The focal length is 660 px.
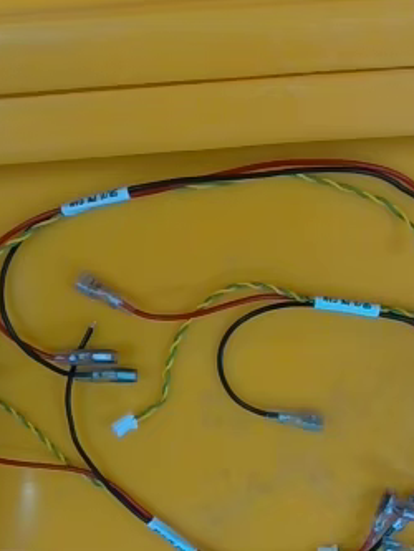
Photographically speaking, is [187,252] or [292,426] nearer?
[187,252]

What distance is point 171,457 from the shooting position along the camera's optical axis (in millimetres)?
255

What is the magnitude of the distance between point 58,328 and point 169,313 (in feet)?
0.132

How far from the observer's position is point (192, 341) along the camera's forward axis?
237 millimetres

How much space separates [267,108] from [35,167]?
0.098 meters

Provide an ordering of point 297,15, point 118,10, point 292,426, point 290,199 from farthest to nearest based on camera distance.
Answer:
point 292,426 → point 290,199 → point 118,10 → point 297,15

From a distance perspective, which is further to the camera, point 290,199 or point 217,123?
point 290,199

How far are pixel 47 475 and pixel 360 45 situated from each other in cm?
19.9

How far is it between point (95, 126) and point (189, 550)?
0.191 metres

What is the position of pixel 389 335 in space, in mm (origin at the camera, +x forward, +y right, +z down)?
(236, 66, 21)

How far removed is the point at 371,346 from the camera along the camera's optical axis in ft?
0.780

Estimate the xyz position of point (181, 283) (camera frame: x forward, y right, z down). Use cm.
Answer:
(22.9, -0.9, 0.3)

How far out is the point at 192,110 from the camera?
14.6 cm

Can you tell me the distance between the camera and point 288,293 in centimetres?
22.9

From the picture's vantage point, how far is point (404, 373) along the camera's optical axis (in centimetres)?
24.2

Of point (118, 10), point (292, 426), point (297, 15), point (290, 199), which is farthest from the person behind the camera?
point (292, 426)

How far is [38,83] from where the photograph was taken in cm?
14.5

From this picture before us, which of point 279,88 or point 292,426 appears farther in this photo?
point 292,426

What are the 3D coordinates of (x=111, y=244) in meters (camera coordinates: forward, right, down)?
(0.224, -0.033, -0.011)

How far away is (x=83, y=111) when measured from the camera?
14.7cm

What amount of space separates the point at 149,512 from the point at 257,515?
4.3 cm

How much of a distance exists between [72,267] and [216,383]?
6.8cm

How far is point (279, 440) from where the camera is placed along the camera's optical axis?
0.252m
